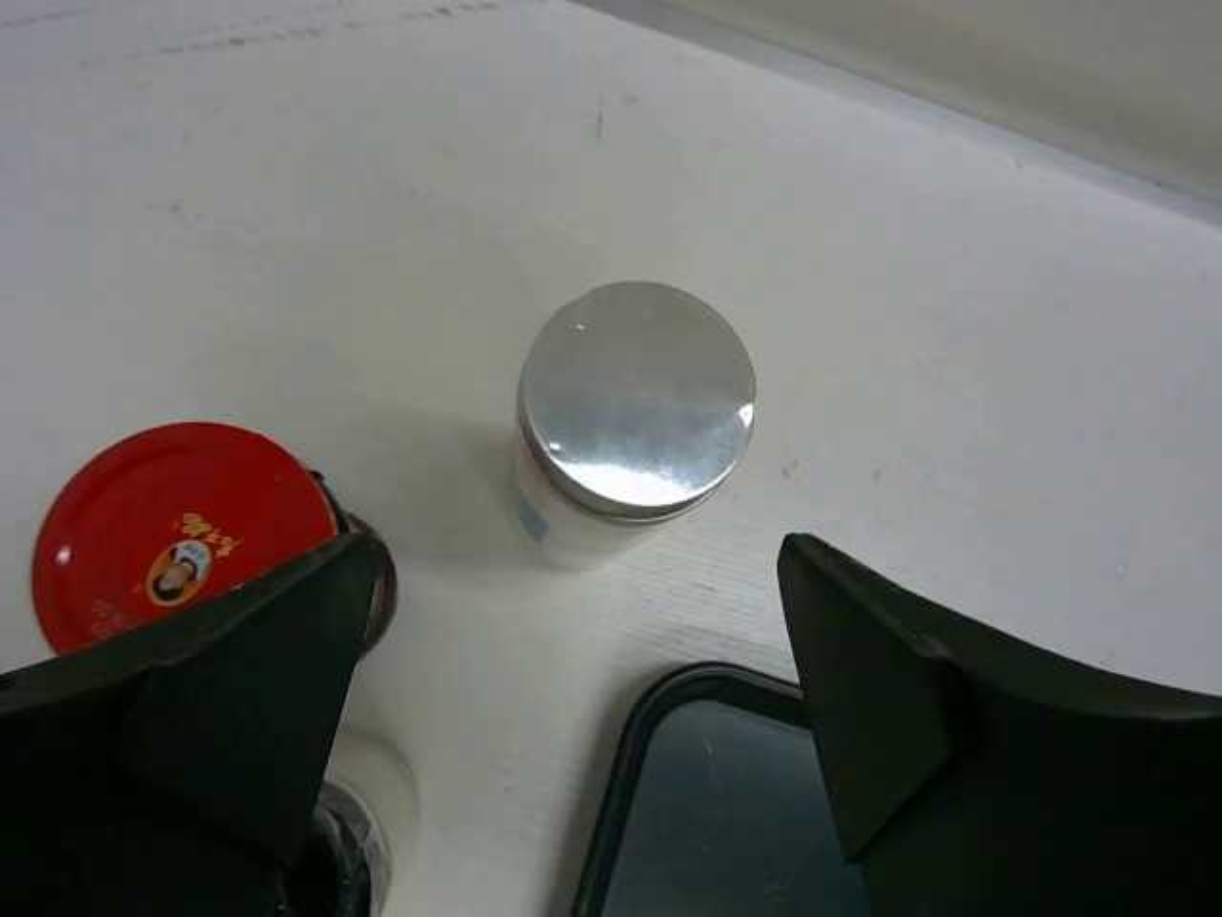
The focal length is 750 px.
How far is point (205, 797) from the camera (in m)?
0.09
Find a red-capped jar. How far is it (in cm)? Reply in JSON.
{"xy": [168, 533], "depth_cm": 17.0}
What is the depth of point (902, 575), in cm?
33.5
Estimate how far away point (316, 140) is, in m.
0.34
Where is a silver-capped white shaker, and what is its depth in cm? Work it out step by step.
Location: (634, 409)
Edge pixels: (556, 313), (680, 514)
Size in the image = √((680 − 556)² + (514 − 313)²) = 236 px
Physical size ≈ 5.6 cm
Distance = focal length × physical size ÷ size in the image = 750 × 5.6 ÷ 236 = 17.8 cm
